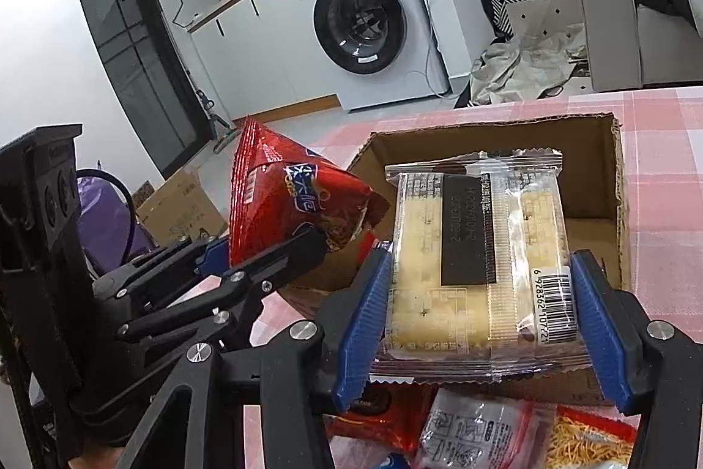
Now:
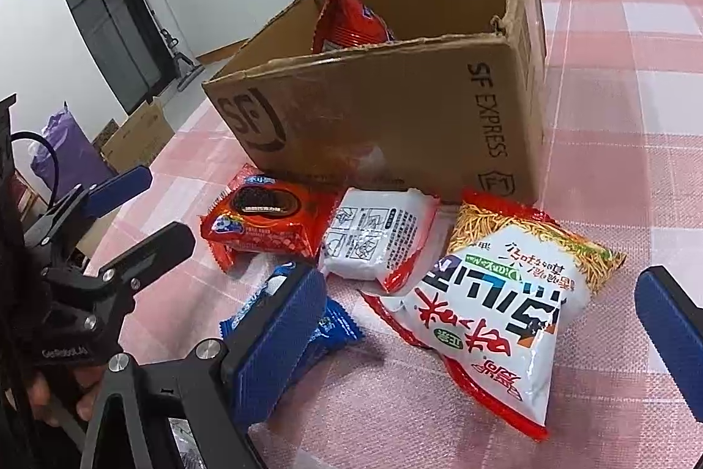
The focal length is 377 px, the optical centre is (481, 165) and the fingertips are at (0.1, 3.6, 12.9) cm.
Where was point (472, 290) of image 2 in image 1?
out of view
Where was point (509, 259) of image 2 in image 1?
out of view
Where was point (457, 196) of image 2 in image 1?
[548, 400]
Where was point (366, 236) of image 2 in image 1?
[466, 445]
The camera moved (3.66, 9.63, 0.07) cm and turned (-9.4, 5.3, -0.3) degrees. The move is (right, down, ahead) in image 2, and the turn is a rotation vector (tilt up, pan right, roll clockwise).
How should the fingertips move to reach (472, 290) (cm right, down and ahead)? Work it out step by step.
In image 1: out of view, so can't triangulate
Estimated depth ≈ 13.6 cm
Right of the camera ≈ -0.3 cm
Down from the camera ≈ 4.7 cm
Offset = (right, down, depth) - fingertips = (-0.3, 4.7, 13.6) - (0.1, 3.6, 12.9) = (-0.4, 1.1, 0.7) cm
Would the fingertips close on that exact spot? maybe
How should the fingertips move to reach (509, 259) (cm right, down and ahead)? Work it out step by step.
In image 1: out of view, so can't triangulate
Estimated depth ≈ 14.7 cm
Right of the camera = (x - centre x) · depth / focal length = (509 - 481) · 14.7 / 377 = 1.1 cm
Down from the camera = (y - centre y) · depth / focal length = (259 - 165) · 14.7 / 377 = 3.7 cm
Offset = (right, down, depth) - fingertips = (1.1, 3.7, 14.7) - (0.1, 3.6, 12.9) = (1.0, 0.1, 1.8) cm
Would the fingertips close on that exact spot? no
